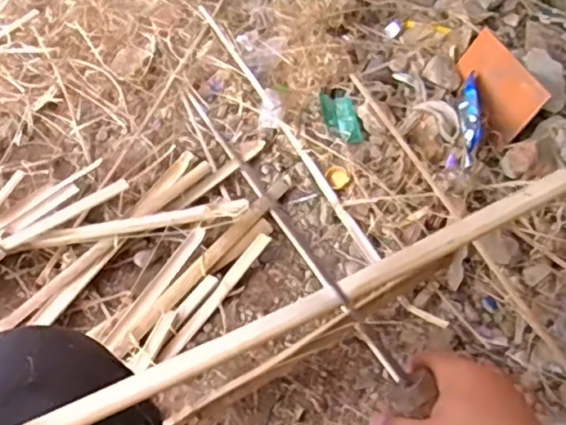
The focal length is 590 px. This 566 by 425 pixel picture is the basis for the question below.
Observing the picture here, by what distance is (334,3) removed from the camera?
120.9 cm

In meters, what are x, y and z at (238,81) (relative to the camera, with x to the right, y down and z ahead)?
(-0.085, -0.249, 1.130)

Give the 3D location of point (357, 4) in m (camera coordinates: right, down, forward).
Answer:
(0.157, -0.437, 1.248)

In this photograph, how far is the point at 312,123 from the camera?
3.447 feet

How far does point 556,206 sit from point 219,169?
21.86 inches

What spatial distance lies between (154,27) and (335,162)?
0.49 m

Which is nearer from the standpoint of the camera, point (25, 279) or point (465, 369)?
point (465, 369)

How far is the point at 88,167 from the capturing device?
1062 mm

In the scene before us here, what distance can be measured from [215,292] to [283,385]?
175 millimetres

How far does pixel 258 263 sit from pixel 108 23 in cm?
62.5

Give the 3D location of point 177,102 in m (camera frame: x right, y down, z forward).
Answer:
(-0.198, -0.208, 1.122)

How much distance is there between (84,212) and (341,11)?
2.112 feet

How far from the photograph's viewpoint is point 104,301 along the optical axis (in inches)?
35.46

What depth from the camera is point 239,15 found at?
121.8 centimetres

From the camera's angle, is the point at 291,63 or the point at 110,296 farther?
the point at 291,63

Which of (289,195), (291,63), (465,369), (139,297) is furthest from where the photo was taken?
(291,63)

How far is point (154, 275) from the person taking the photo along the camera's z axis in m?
0.92

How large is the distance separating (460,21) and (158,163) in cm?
69.4

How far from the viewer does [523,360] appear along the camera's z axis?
2.749 ft

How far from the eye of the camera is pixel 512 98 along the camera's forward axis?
1.01m

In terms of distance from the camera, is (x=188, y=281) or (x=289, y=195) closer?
(x=188, y=281)

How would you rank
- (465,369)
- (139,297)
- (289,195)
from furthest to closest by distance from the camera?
1. (289,195)
2. (139,297)
3. (465,369)

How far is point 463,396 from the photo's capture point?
1.206ft
